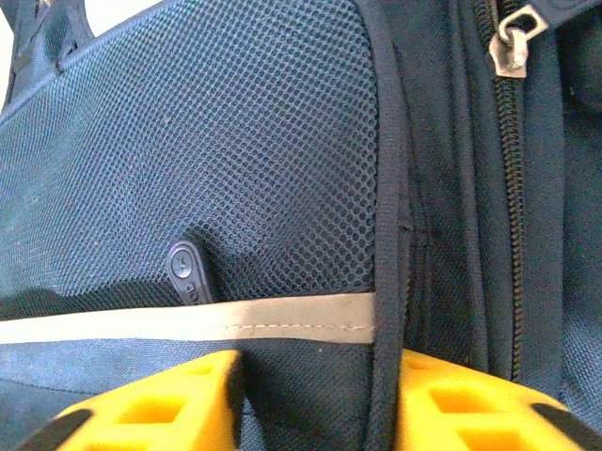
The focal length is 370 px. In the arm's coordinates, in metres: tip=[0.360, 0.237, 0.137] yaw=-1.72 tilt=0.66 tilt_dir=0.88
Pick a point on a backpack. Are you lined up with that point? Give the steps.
Backpack: at (316, 187)
Spot straight below the gripper: (308, 365)
Gap right in the image ≈ 0.004 m
Gap up in the image ≈ 0.044 m
Image right, in the arm's axes = (cos(yaw), sin(yaw)) = (cos(-1.72), sin(-1.72)) = (-0.149, -0.989)
Image up, in the arm's axes = (-sin(yaw), cos(yaw)) = (0.989, -0.149)
Move = gap right * image right + gap up * image up = 0.004 * (-0.149, -0.989) + 0.044 * (0.989, -0.149) = (0.043, -0.011) m
New position = tip + move = (0.360, 0.237) + (0.043, -0.011) = (0.403, 0.226) m
Distance to move = sqrt(0.043^2 + (-0.011)^2) = 0.044 m
Lined up (within 0.02 m)? 0.044 >= 0.02, so no
